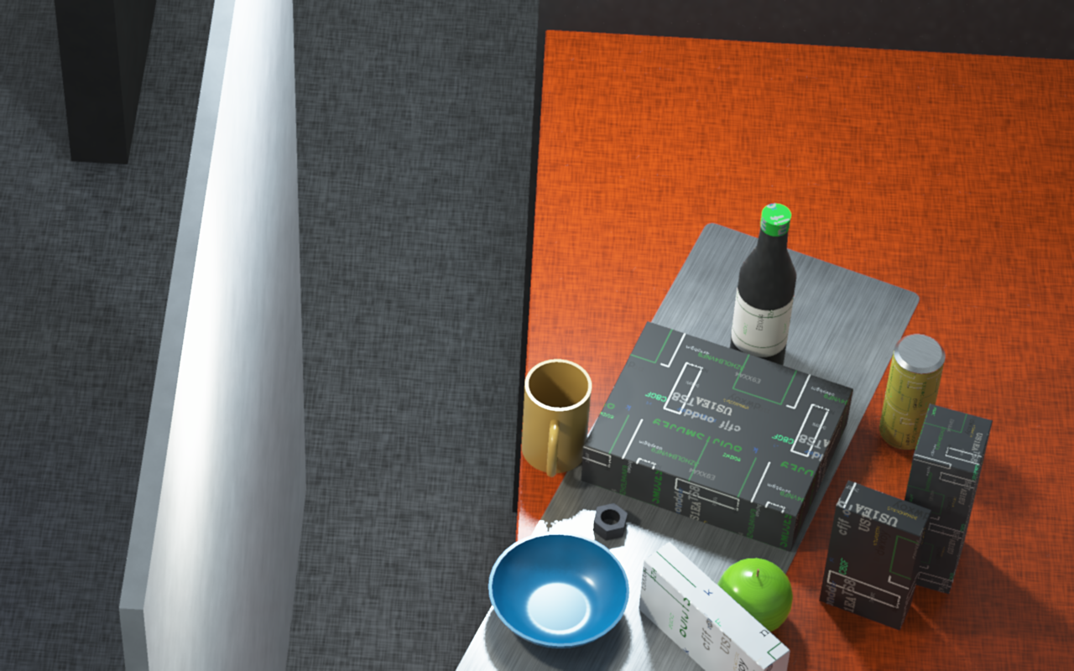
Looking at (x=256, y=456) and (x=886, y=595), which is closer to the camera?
(x=886, y=595)

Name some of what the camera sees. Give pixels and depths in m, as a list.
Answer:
- box (874, 554): 3.129 m

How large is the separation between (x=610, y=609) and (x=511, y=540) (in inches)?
49.04

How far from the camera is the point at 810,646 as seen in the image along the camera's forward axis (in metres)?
3.183

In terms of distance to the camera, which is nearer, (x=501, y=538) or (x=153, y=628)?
(x=153, y=628)

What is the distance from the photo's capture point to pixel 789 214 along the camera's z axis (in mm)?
3250

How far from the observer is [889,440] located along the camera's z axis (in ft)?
10.976

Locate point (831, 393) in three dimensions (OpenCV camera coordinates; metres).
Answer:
(0.308, 0.061, 3.319)

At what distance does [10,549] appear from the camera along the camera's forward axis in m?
4.382

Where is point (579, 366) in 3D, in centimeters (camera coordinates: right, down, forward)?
(4.4, 3.2, 327.4)

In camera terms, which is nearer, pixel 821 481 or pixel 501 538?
pixel 821 481

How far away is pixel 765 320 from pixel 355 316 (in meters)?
1.445

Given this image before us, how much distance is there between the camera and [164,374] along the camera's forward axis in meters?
2.773

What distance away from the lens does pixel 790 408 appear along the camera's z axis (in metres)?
3.304

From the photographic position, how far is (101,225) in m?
4.782

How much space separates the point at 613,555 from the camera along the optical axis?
3201 millimetres

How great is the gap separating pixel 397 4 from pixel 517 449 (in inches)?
41.39

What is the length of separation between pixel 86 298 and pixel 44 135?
1.130ft
